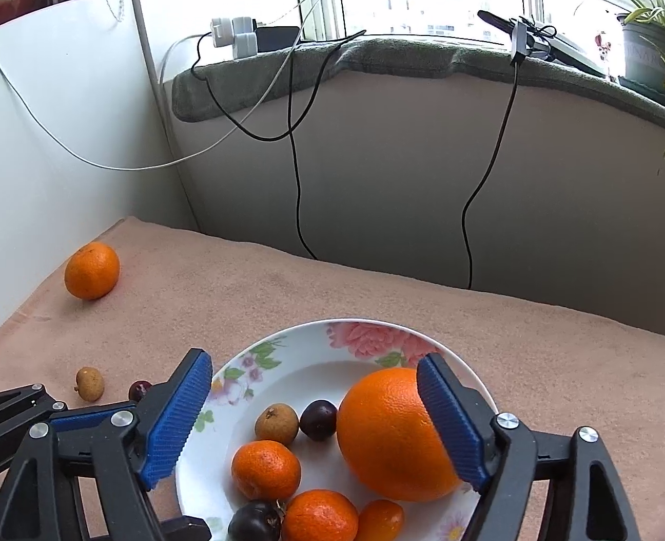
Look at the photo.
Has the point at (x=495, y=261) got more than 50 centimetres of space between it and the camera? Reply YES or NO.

NO.

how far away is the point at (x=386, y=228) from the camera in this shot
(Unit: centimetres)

Around 40.8 centimetres.

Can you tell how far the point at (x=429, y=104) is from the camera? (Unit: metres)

Around 0.291 metres.

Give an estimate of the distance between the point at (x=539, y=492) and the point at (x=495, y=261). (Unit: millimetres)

Around 294 millimetres.

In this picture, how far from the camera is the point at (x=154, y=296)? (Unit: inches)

Around 11.3 inches.

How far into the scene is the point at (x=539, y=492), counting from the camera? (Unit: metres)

Around 0.123 metres.

